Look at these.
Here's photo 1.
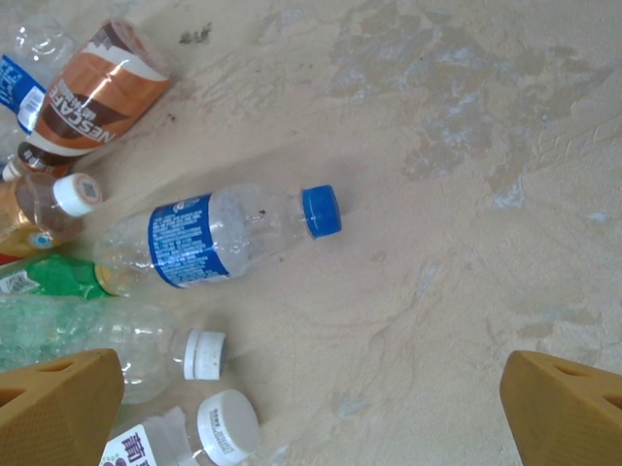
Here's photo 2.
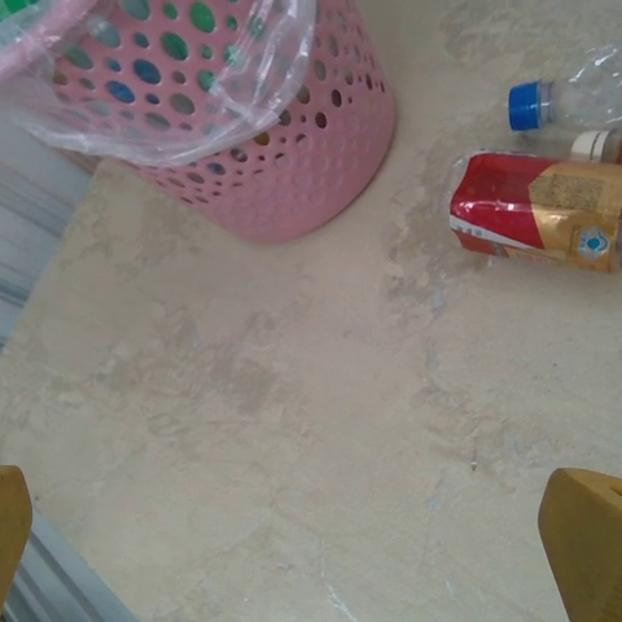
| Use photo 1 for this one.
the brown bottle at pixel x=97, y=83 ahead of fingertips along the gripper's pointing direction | 22 cm |
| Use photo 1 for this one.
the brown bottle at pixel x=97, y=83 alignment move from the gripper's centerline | left by 15 cm; up by 5 cm |
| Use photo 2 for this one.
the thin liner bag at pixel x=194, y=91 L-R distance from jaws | left by 5 cm |
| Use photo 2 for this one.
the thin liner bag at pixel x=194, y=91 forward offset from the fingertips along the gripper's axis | 24 cm |
